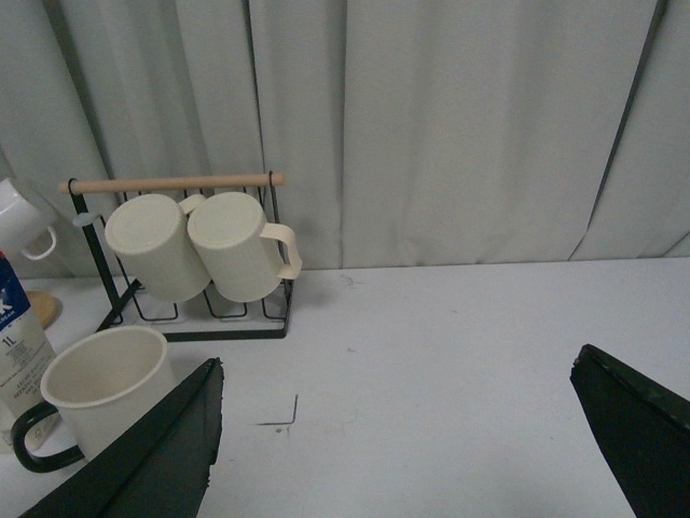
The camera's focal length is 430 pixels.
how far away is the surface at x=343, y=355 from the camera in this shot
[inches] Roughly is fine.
Approx. 19 in
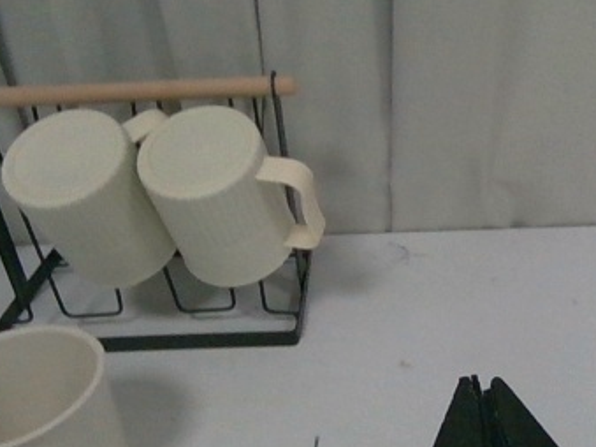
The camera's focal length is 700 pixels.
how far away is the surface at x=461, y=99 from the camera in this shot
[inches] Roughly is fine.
Approx. 21 in
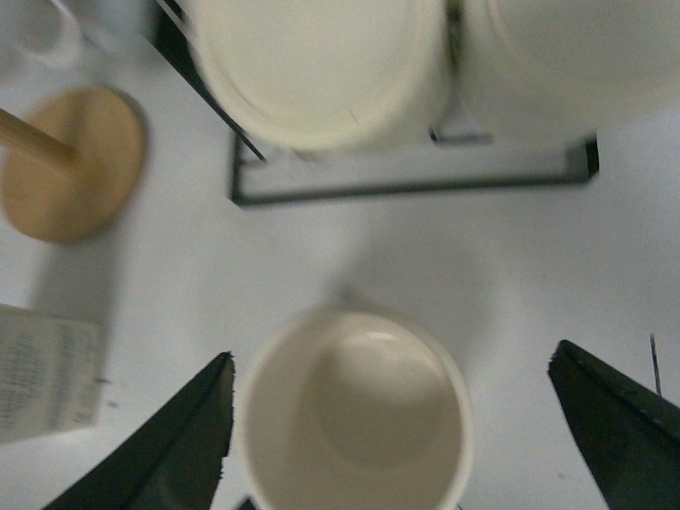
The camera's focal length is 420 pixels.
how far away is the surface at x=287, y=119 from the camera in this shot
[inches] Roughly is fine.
Approx. 4 in
